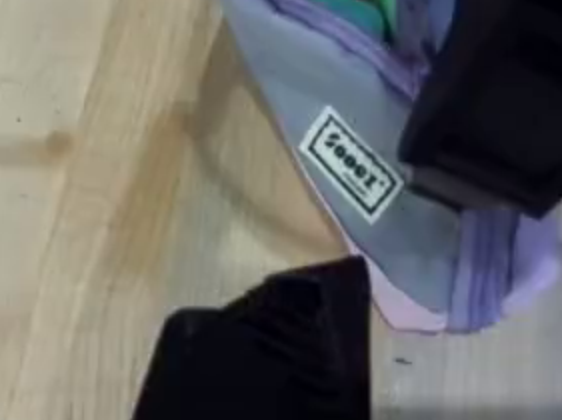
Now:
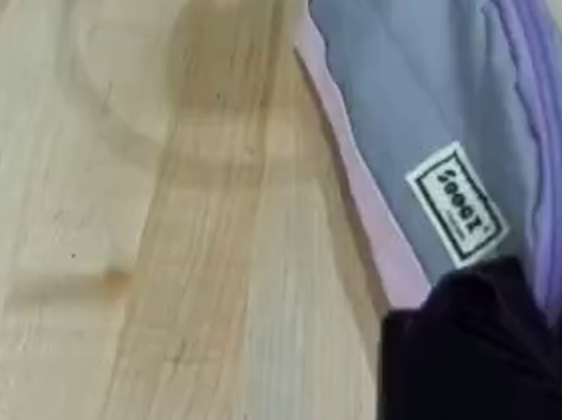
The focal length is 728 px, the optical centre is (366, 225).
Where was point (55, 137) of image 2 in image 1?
out of view
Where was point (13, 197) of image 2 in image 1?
out of view
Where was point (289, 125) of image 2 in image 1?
out of view
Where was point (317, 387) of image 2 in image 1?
[238, 256]
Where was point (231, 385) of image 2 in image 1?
[159, 250]
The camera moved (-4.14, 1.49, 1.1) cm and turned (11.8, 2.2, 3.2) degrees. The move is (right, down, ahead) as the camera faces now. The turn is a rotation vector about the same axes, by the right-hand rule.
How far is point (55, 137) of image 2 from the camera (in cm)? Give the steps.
In image 1: out of view, so can't triangulate
Depth by eye ≈ 32.1 cm
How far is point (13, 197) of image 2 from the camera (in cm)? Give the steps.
In image 1: out of view, so can't triangulate
Depth by eye ≈ 30.4 cm
